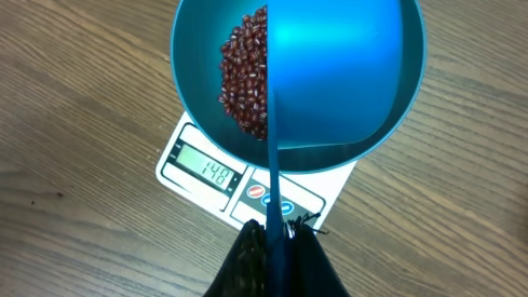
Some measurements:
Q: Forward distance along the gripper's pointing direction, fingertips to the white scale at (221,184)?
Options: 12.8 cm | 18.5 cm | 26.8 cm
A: 18.5 cm
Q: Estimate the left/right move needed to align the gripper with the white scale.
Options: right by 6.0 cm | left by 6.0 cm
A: left by 6.0 cm
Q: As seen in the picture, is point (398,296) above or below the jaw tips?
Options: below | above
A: below
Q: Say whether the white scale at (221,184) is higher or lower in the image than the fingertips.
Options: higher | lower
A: higher
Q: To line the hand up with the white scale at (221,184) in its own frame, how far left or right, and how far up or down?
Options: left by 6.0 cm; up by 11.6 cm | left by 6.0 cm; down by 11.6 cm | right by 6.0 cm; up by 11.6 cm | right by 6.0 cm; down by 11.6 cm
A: left by 6.0 cm; down by 11.6 cm
